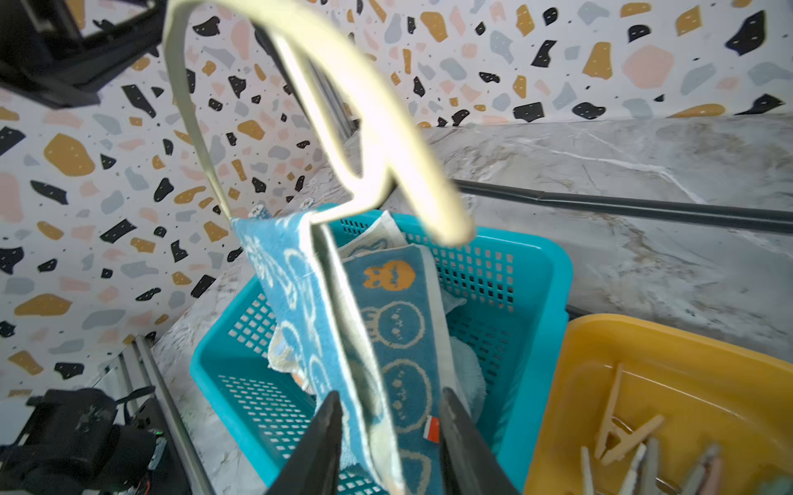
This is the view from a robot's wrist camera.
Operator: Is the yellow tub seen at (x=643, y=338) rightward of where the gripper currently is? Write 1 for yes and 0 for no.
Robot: 1
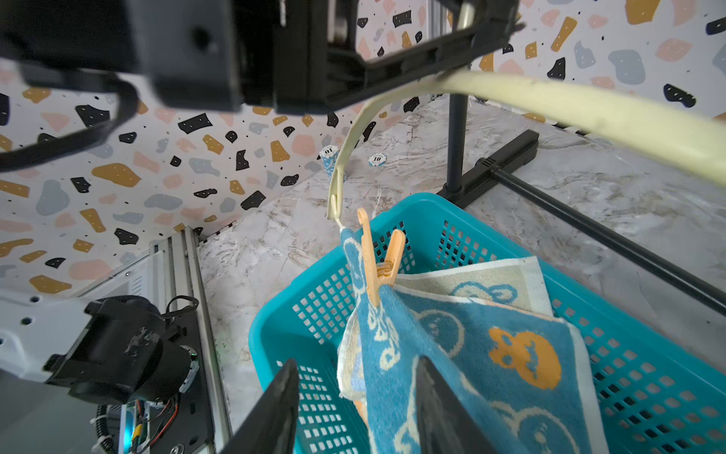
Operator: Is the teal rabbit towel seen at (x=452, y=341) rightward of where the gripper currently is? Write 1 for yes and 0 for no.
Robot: 1
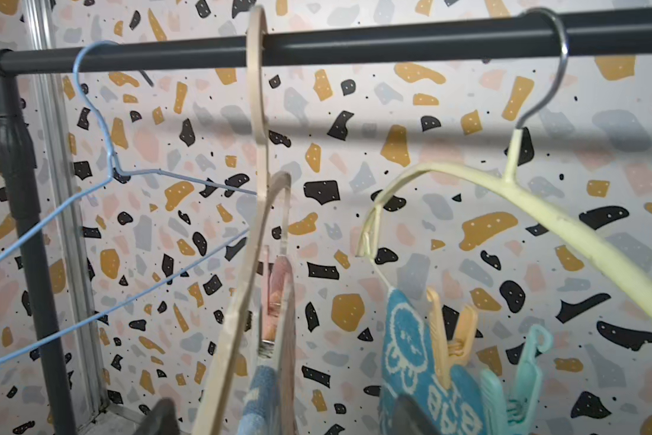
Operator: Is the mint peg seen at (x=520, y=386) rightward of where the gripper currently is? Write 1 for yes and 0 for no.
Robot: 1
